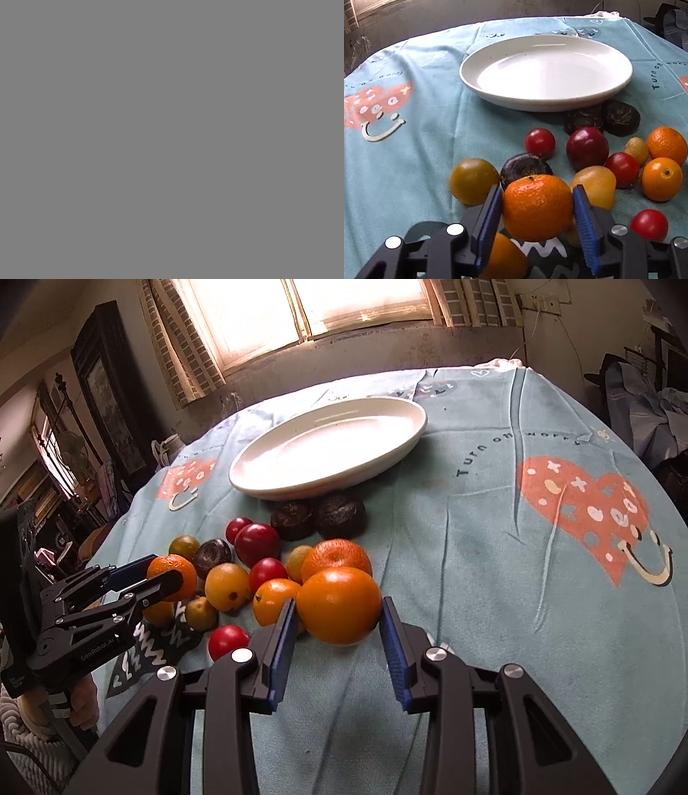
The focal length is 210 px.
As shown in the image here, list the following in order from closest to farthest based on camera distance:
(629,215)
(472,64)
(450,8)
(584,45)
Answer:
(629,215) < (472,64) < (584,45) < (450,8)

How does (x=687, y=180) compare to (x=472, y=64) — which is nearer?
(x=687, y=180)

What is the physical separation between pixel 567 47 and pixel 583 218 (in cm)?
35.6

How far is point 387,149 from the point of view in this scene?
22.5 cm

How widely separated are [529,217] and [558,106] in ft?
0.466

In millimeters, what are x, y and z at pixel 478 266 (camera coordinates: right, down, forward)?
(-14, 44, 64)

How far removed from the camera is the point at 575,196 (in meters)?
0.106

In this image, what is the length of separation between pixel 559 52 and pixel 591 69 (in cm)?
8.3

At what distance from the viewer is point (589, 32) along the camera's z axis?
43.3 cm

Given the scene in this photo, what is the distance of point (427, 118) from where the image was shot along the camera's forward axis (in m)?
0.255

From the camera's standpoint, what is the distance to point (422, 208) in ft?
0.554

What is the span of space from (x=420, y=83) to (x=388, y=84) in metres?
0.088

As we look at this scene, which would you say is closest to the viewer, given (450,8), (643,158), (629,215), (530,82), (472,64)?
(629,215)

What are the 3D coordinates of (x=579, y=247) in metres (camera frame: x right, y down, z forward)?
(0.043, 0.075, 0.130)

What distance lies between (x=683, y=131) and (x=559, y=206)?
21.0cm

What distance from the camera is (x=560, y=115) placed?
242mm

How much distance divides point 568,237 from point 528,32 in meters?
0.489

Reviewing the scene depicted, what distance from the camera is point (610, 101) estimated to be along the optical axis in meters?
0.231

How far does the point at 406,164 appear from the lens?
0.207 meters

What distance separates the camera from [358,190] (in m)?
0.175

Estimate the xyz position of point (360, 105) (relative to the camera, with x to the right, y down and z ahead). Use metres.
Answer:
(-0.267, -0.056, 0.291)

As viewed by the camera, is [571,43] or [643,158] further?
[571,43]

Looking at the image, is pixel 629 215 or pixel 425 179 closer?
pixel 629 215
